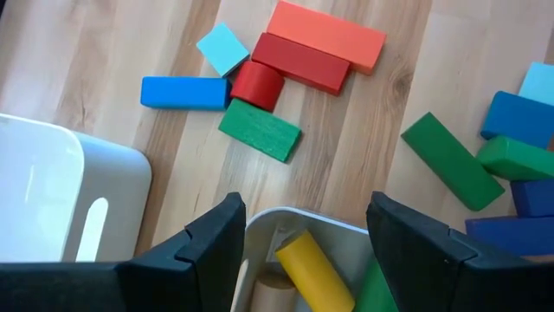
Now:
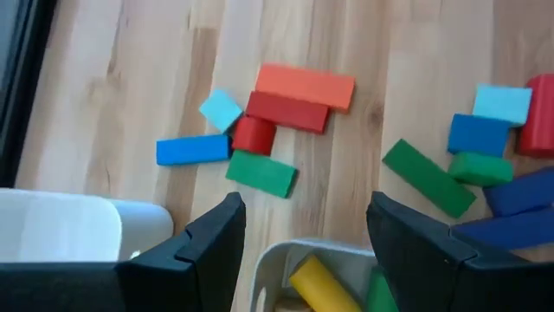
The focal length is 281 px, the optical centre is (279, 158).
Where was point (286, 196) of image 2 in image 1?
[286, 160]
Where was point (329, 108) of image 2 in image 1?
[350, 66]
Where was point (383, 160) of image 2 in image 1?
[403, 135]
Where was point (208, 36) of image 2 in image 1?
out of view
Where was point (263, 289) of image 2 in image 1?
[245, 262]
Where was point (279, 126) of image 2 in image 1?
[288, 79]
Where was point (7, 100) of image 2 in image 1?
out of view
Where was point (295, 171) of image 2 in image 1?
[300, 133]
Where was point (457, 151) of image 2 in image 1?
[494, 135]
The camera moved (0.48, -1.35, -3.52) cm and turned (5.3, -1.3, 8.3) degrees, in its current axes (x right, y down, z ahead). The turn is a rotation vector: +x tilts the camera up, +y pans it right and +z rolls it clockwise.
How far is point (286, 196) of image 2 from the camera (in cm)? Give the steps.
Match in image 1: (286, 160)
Lens distortion: small
Corrected for the turn = (286, 160) rotated by (-5.3, 1.3, -8.3) degrees = (295, 185)
Shift in y = 185 - 196 = -11 px
Pixels from centre = 185 - 158 = 27 px
Depth = (focal length * move down - pixels from centre * move ahead) / shift = (281 * (-1.35) - 27 * (-3.52)) / (-11) = (-379.35 - (-95.04)) / (-11) = -284.31 / (-11) = 25.8 cm
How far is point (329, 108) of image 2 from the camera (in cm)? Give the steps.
Match in image 1: (350, 66)
Lens distortion: small
Corrected for the turn = (350, 66) rotated by (-5.3, 1.3, -8.3) degrees = (343, 84)
Shift in y = 84 - 108 = -24 px
Pixels from centre = 84 - 158 = -74 px
Depth = (focal length * move down - pixels from centre * move ahead) / shift = (281 * (-1.35) - (-74) * (-3.52)) / (-24) = (-379.35 - 260.48) / (-24) = -639.83 / (-24) = 26.7 cm
